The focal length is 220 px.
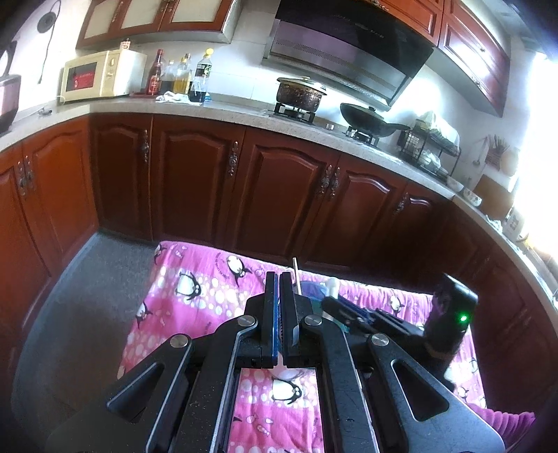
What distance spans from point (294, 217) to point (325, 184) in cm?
21.3

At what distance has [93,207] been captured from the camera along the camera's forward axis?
0.872 metres

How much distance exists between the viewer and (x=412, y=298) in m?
0.454

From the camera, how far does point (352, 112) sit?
932 millimetres

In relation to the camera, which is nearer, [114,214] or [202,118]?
[202,118]

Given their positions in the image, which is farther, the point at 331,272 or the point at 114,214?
the point at 331,272

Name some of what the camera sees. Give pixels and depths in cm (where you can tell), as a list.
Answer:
- countertop (216, 112): 70.3 cm
- chopstick (296, 275)
- cloth (195, 293): 35.8 cm

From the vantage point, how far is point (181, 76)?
0.835 meters

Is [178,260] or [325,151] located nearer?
[178,260]

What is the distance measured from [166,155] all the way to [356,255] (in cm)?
110.0

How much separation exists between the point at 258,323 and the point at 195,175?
88.8cm

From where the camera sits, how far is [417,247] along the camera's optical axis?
1.156 m

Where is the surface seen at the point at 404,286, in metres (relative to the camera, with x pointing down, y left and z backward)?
(0.405, -0.883, -1.249)

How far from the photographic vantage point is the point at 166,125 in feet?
2.363

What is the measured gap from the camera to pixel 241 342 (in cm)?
7.4

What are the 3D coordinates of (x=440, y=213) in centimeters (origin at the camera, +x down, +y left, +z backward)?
(-8.6, -98.8, -101.1)

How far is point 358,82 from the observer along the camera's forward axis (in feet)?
3.409

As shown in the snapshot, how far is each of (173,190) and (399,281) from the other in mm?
1512
